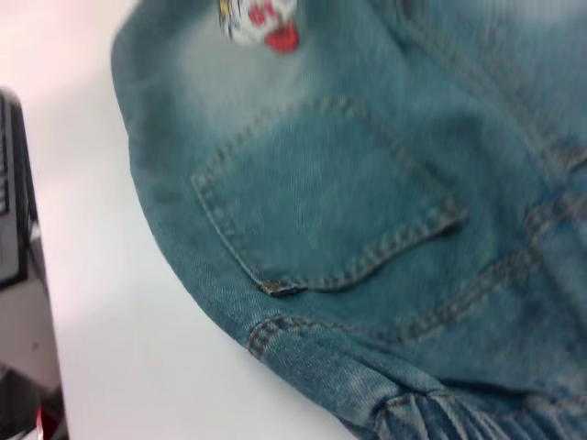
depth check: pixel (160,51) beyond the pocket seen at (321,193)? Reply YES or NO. YES
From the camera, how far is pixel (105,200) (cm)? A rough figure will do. Somewhere near 35 cm.
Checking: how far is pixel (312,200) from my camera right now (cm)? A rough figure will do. Pixel (312,200) sits about 31 cm away.
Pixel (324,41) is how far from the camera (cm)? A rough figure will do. 38 cm or so.
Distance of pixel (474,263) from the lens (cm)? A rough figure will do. It's about 27 cm away.
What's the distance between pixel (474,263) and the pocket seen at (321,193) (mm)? 92 mm or so.
